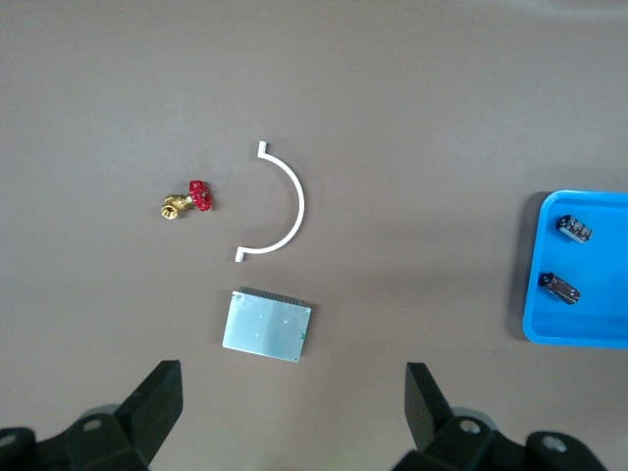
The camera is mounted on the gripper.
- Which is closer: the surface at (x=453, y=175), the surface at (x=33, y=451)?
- The surface at (x=33, y=451)
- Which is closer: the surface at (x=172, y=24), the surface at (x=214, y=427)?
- The surface at (x=172, y=24)
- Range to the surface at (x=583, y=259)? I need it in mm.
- ~654 mm
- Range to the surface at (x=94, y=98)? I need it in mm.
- ~603 mm
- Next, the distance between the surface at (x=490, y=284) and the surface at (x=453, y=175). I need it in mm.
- ~202 mm
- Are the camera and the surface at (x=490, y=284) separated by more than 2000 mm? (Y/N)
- N
